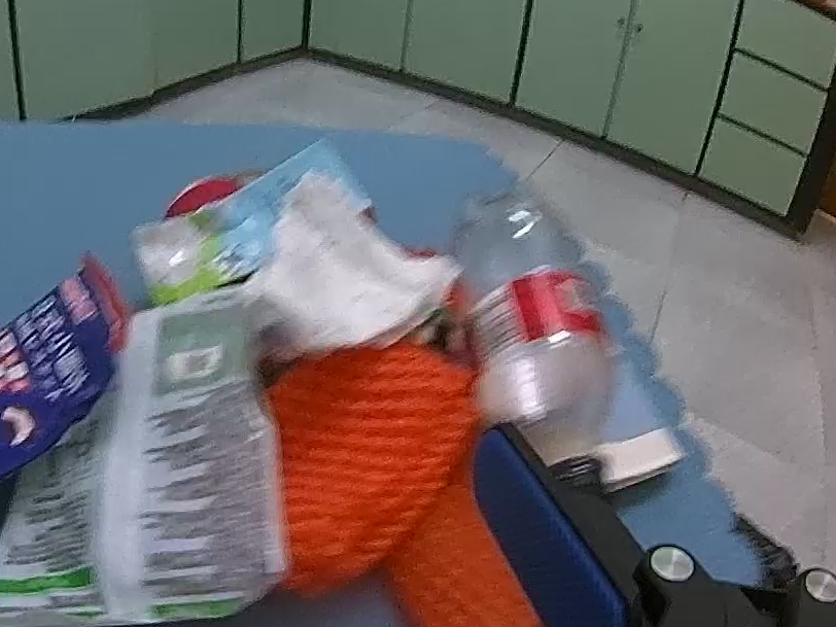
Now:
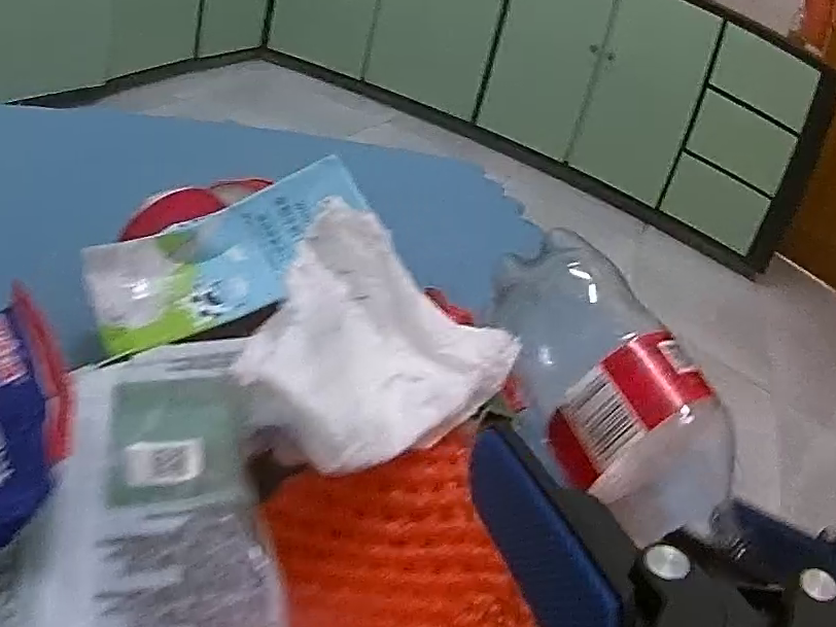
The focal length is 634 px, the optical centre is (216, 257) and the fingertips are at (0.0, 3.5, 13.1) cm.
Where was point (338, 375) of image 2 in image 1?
[314, 293]
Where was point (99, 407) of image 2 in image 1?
[149, 333]
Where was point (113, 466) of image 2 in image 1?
[160, 369]
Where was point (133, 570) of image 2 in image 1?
[173, 432]
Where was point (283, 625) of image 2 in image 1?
[277, 466]
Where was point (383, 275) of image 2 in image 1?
[352, 225]
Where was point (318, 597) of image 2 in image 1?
[303, 452]
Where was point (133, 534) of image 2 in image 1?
[173, 410]
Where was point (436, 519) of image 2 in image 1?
[392, 400]
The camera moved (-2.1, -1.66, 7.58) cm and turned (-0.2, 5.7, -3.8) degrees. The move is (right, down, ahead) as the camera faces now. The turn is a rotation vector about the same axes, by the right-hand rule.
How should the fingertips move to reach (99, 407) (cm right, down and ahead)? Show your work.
Match in image 1: (149, 333)
Lens distortion: small
Corrected for the turn = (149, 333) rotated by (0.2, -5.7, 3.8) degrees = (79, 325)
Parallax in y = 325 − 407 = -82 px
Pixels from centre = 325 − 257 = 68 px
Depth = (focal length × move down − pixels from centre × move ahead) ÷ parallax = (634 × (-1.66) − 68 × 7.58) ÷ (-82) = (-1052.44 − 515.44) ÷ (-82) = -1567.88 ÷ (-82) = 19.1 cm
Right of the camera = (x − centre x) × depth ÷ focal length = (99 − 216) × 19.1 ÷ 634 = -3.5 cm
Down from the camera = (y − centre y) × depth ÷ focal length = (407 − 257) × 19.1 ÷ 634 = 4.5 cm
Offset = (right, down, depth) − fingertips = (-3.5, 4.5, 19.1) − (0.0, 3.5, 13.1) = (-3.5, 1.0, 6.0) cm
Is that point where the fingertips would close? no
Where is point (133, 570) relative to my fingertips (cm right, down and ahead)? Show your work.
Match in image 1: (173, 432)
Lens distortion: too large to triangulate
Estimated depth ≈ 13.8 cm
Right of the camera ≈ -2.0 cm
Down from the camera ≈ 7.5 cm
Offset = (right, down, depth) − fingertips = (-2.0, 7.5, 13.8) − (0.0, 3.5, 13.1) = (-2.0, 4.0, 0.7) cm
Is that point where the fingertips would close? no
